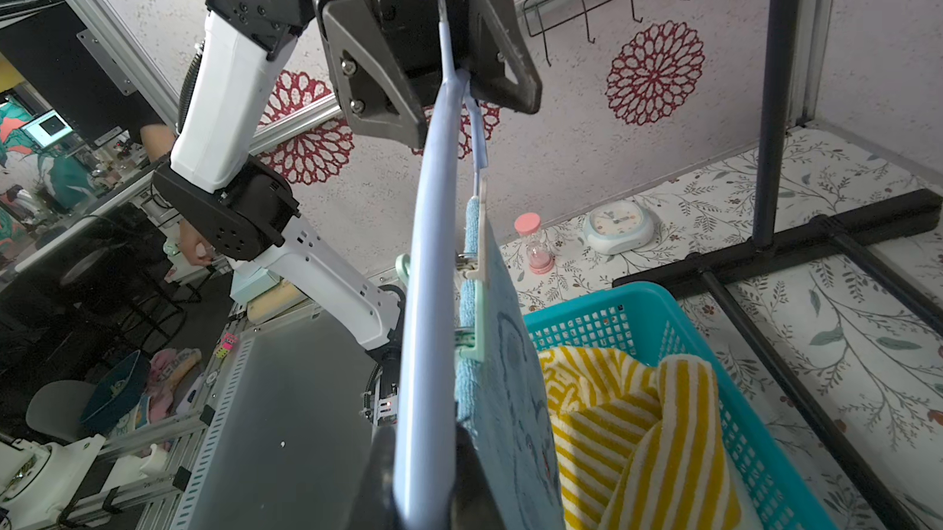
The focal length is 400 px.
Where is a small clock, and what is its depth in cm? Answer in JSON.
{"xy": [619, 224], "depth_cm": 68.3}
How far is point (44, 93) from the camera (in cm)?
68.2
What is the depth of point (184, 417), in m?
0.812
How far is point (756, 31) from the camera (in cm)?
67.6
